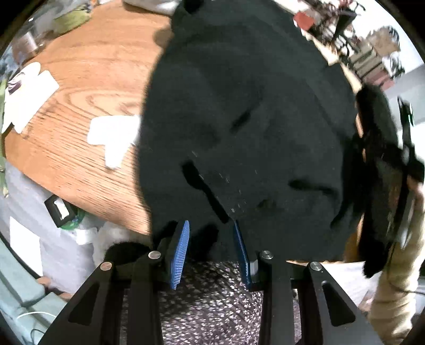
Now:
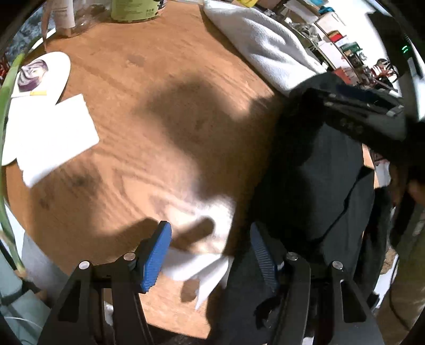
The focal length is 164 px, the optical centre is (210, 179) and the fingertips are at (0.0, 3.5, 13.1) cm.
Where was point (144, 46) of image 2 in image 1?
[80, 36]
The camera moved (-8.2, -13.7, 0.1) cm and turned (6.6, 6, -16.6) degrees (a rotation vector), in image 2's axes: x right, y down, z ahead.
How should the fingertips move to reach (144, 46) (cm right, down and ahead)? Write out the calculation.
Same point in image 1: (80, 36)
Lens distortion: too large to triangulate
Depth by eye ≈ 14.0 cm
Right of the camera ≈ -8.2 cm
Down from the camera ≈ -16.6 cm
Offset = (right, down, depth) - fingertips = (-8.2, -16.6, 14.0) - (0.0, 3.5, 13.1) = (-8.2, -20.1, 0.9) cm
Would the fingertips close on that exact spot? no
